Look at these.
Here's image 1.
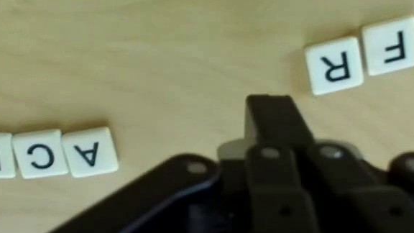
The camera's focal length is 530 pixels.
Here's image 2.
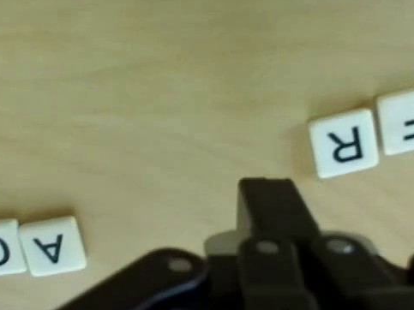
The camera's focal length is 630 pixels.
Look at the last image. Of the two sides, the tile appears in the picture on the right.
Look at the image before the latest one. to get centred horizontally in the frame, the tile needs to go left.
